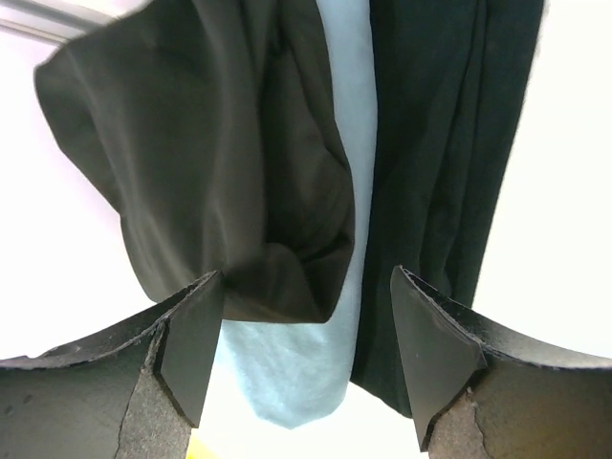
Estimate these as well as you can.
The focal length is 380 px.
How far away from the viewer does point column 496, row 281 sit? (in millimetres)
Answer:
177 millimetres
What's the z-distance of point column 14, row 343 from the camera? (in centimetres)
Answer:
31.4 centimetres
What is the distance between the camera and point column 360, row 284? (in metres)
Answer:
0.189 metres
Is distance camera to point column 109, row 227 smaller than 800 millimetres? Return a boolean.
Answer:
true
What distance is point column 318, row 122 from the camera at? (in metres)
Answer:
0.152 metres
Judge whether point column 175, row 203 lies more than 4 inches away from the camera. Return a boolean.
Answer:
true
